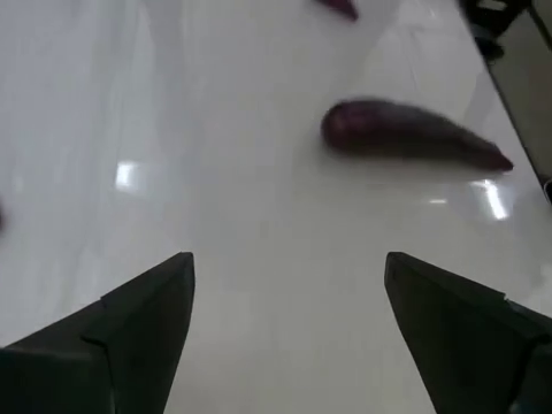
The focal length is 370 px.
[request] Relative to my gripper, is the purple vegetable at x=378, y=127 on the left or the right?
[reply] right
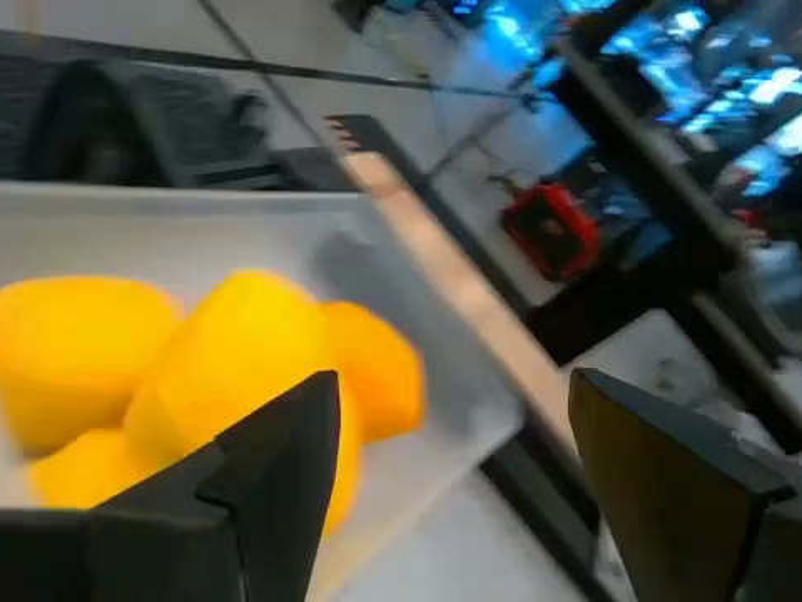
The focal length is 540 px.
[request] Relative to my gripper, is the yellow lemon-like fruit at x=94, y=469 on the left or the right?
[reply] left
